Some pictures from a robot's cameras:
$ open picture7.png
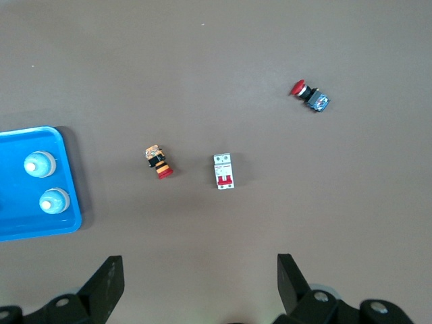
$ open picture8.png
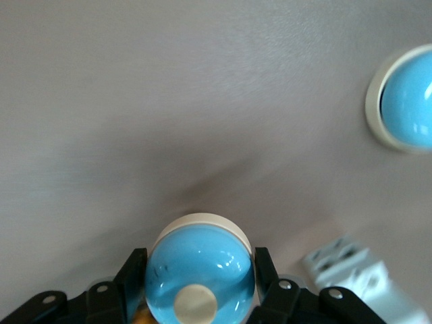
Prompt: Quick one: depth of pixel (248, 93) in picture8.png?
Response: Approximately 17.1 cm.

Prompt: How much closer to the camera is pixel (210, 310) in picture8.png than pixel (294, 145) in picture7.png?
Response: 49.5 cm.

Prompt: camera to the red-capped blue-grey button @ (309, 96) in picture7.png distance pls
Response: Approximately 56.6 cm.

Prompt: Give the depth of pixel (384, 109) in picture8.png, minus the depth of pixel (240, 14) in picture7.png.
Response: -40.3 cm.

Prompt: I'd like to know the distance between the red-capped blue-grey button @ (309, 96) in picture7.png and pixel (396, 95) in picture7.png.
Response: Approximately 20.3 cm.

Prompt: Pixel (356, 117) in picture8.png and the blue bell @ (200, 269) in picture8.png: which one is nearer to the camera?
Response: The blue bell @ (200, 269) in picture8.png.

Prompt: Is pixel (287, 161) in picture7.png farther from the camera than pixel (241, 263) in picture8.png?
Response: Yep.

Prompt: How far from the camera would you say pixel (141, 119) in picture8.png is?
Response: Approximately 17.3 cm.

